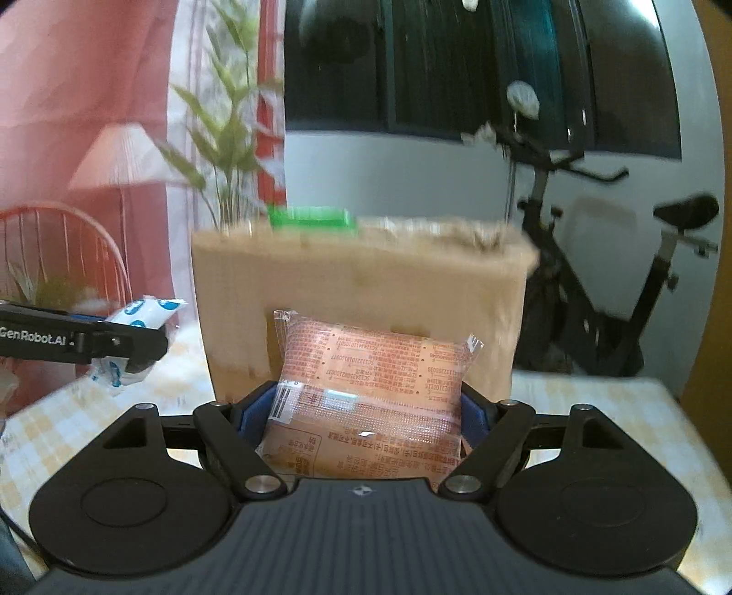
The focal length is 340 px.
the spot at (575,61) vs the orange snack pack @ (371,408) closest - the orange snack pack @ (371,408)
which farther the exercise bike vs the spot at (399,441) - the exercise bike
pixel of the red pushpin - can't see any red pushpin
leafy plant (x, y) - (229,137)
